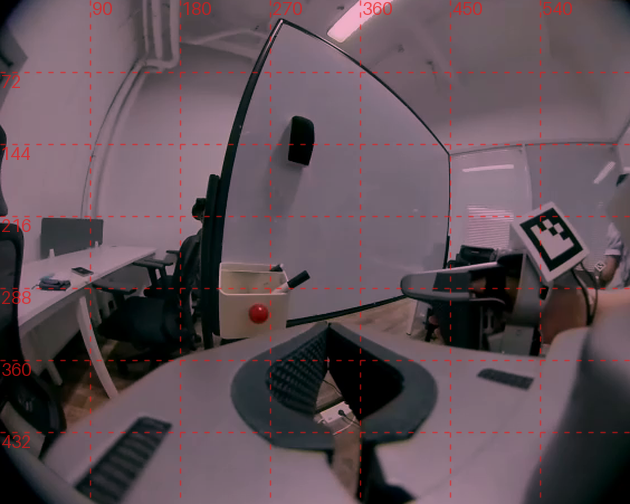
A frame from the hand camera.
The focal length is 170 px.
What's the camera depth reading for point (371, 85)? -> ~439 mm
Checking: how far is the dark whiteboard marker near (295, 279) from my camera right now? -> ~289 mm
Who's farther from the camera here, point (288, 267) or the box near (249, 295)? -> point (288, 267)
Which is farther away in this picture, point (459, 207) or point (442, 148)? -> point (459, 207)
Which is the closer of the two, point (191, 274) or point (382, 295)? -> point (382, 295)
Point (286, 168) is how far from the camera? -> ~352 mm
